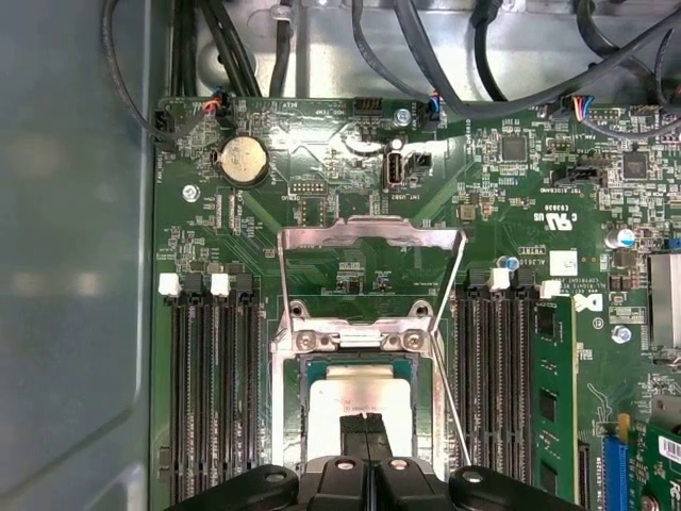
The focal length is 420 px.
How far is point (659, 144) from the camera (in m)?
0.20
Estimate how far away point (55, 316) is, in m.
0.12
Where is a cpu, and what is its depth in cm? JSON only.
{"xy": [356, 399], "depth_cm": 17.7}
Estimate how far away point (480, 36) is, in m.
0.20
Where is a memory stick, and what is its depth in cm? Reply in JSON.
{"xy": [553, 394], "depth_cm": 16.9}
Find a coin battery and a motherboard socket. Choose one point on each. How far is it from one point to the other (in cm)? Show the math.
Coin battery: at (243, 160), depth ≈ 18.2 cm
Motherboard socket: at (291, 342), depth ≈ 18.3 cm
Difference across the image ≈ 8.1 cm
Depth difference = 18.3 − 18.2 = 0.1 cm
Straight-line distance = √(difference across the image² + depth difference²) = √(8.1² + 0.1²) = 8.1 cm
